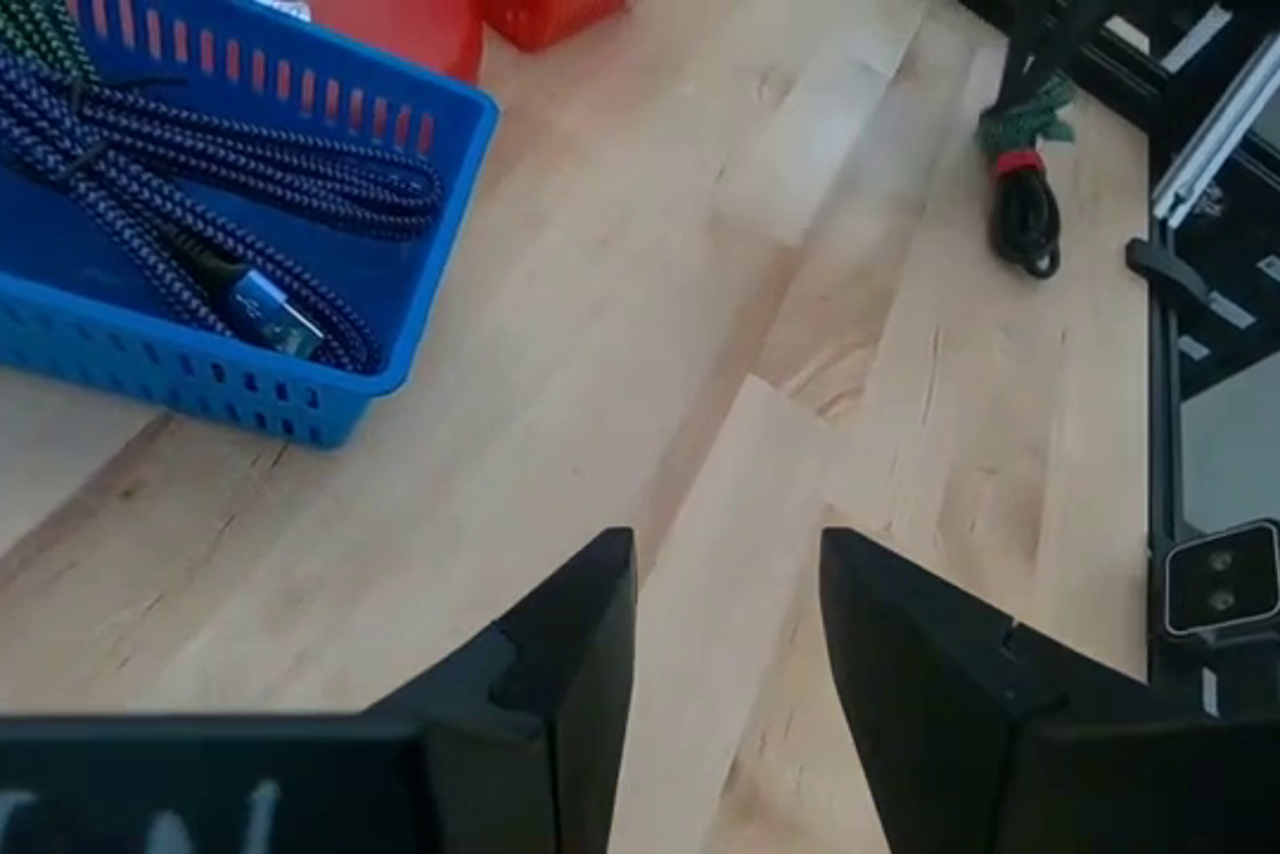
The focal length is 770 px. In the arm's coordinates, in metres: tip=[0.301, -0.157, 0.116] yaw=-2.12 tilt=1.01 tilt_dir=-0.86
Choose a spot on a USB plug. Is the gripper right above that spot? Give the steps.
USB plug: pixel (273, 309)
Where the gripper would land: (508, 739)
Gap right in the picture ≈ -0.080 m
Gap up in the picture ≈ 0.085 m
Picture right, in the arm's axes = (cos(yaw), sin(yaw)) = (cos(-2.12), sin(-2.12)) = (-0.522, -0.853)
Picture up, in the arm's axes = (-sin(yaw), cos(yaw)) = (0.853, -0.522)
Move = gap right · picture right + gap up · picture up = -0.080 · (-0.522, -0.853) + 0.085 · (0.853, -0.522) = (0.114, 0.024) m
Target = tip + move = (0.301, -0.157) + (0.114, 0.024) = (0.415, -0.133) m
Length of the move = √(0.114² + 0.024²) = 0.116 m
Lined up (within 0.02 m)? 0.116 ≥ 0.02, so no
